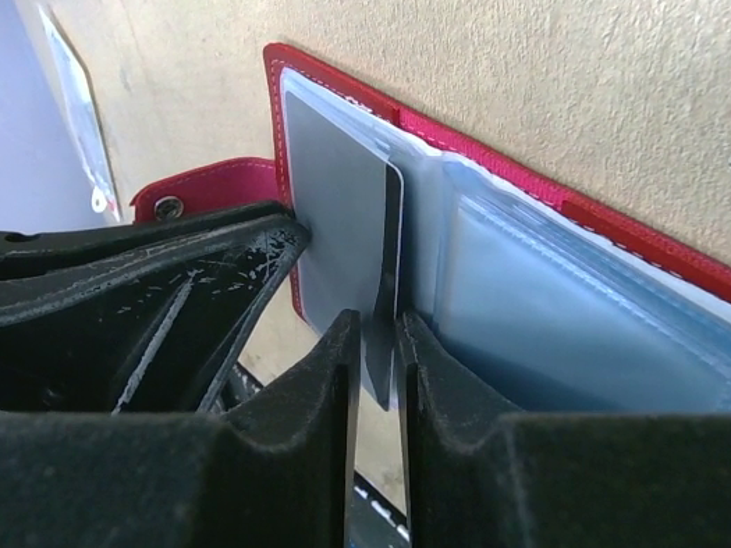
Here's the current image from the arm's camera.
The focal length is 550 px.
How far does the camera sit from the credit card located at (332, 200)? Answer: 5.9 inches.
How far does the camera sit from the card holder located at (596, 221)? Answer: 3.5 inches.
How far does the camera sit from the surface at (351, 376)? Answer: 4.2 inches.
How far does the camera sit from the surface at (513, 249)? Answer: 4.1 inches.
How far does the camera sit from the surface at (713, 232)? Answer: 3.0 inches.
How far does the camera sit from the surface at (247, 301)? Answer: 6.4 inches.
